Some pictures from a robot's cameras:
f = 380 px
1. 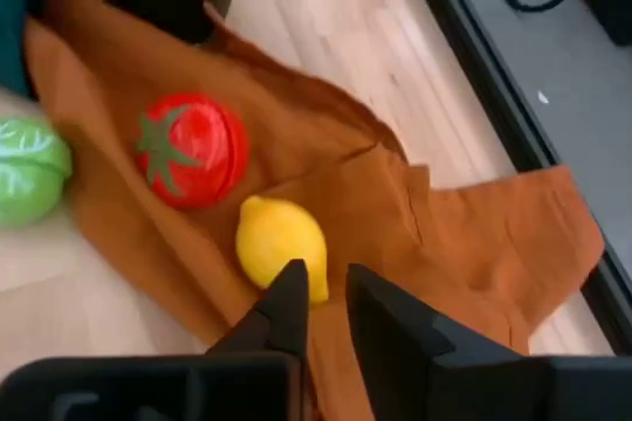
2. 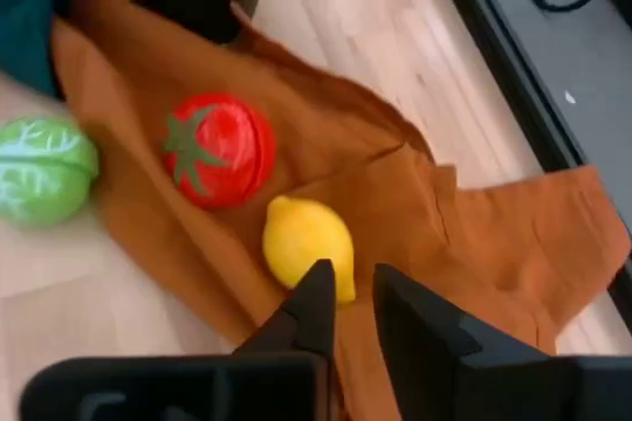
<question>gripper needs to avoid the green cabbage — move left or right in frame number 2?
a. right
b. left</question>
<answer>a</answer>
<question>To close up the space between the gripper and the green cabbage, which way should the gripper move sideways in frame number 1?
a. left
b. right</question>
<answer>a</answer>
